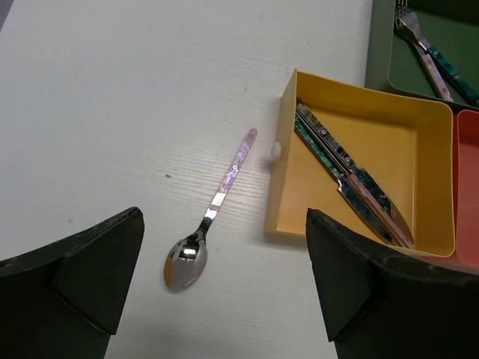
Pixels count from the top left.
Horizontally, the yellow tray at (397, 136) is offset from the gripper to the right.
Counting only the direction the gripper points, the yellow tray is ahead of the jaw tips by 0.218 meters.
